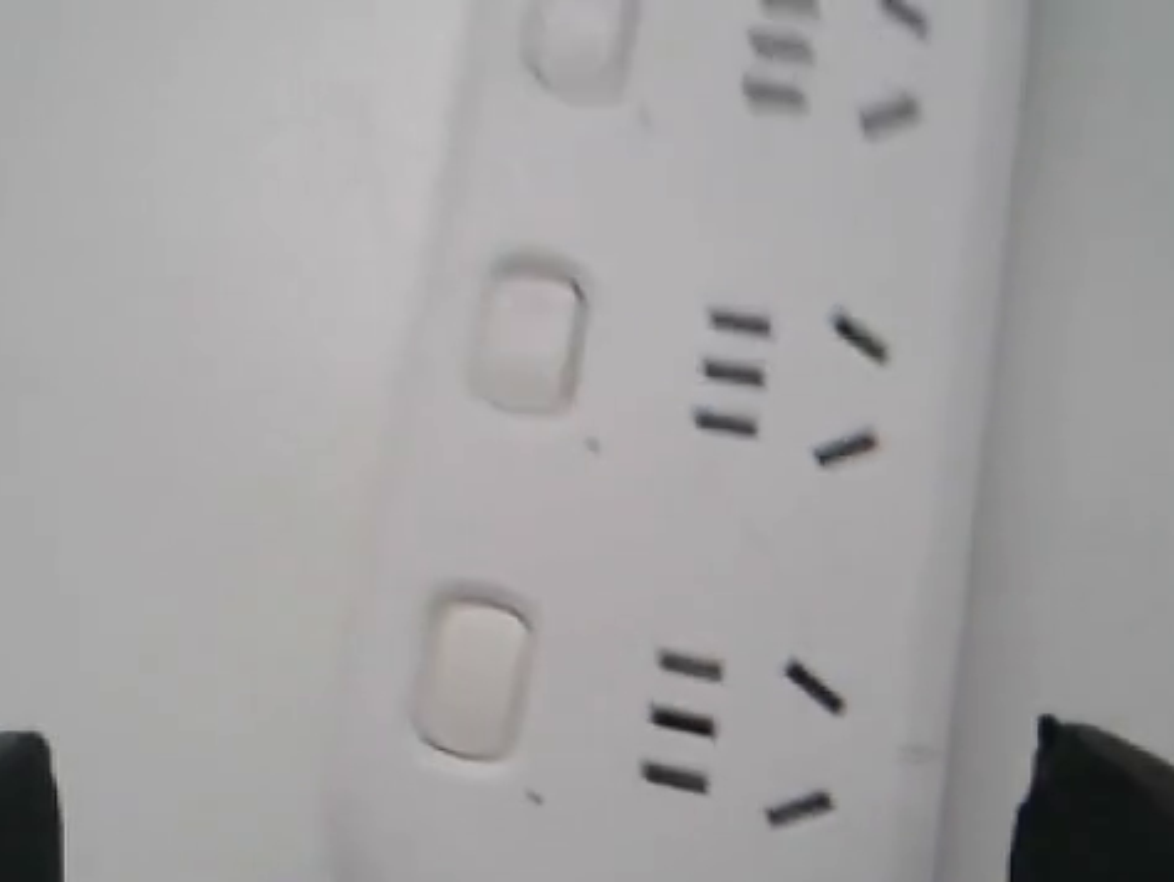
The switch at (x=471, y=675) has a width of 1.3 centimetres.
From the look of it, the switch at (x=471, y=675) is 14.8 centimetres from the camera.
The estimate for the length of the switch at (x=471, y=675) is 1.9 centimetres.
